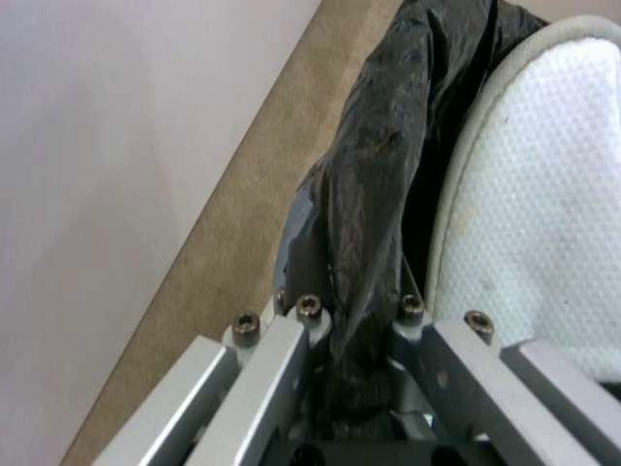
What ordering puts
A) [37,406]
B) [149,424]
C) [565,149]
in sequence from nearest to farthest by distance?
[149,424]
[565,149]
[37,406]

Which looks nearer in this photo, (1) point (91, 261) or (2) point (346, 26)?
(1) point (91, 261)

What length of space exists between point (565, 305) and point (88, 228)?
44.3cm

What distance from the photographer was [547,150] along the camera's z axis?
14.5 cm

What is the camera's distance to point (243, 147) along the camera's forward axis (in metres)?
0.68

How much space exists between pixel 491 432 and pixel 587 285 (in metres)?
0.13

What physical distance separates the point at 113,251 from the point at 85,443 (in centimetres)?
21.7

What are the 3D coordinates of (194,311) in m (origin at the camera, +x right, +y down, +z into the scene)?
(-0.194, 0.103, 0.533)

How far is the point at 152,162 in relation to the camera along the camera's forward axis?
0.43 metres

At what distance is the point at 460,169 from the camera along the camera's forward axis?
15.2cm

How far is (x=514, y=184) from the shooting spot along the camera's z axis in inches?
5.90

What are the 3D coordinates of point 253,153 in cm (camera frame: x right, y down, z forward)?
(-12.0, -12.1, 67.6)

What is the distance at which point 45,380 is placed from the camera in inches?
14.99

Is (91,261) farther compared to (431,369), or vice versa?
(91,261)

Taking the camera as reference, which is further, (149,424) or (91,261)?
(91,261)

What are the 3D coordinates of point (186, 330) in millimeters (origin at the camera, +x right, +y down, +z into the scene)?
(-202, 124, 521)

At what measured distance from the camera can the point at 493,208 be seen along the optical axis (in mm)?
153

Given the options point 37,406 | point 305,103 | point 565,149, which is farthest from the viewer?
point 305,103

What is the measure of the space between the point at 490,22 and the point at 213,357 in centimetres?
15.5

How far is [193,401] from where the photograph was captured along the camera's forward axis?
7.3 centimetres

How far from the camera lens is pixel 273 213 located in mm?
629

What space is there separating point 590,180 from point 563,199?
1.2cm

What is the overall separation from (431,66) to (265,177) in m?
0.55
